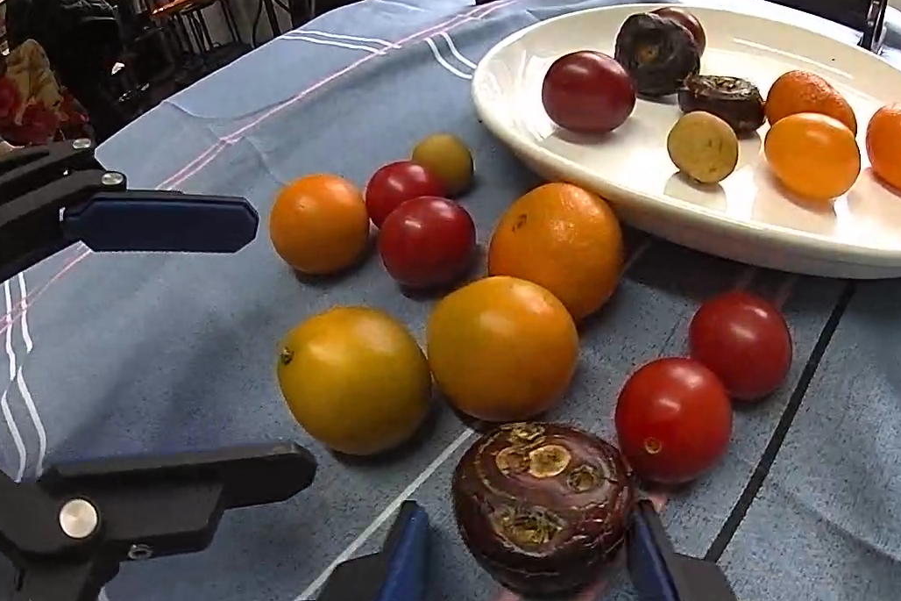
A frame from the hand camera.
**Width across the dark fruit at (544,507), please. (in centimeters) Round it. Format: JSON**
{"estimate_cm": 4}

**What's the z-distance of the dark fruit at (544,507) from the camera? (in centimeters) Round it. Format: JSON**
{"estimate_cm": 11}

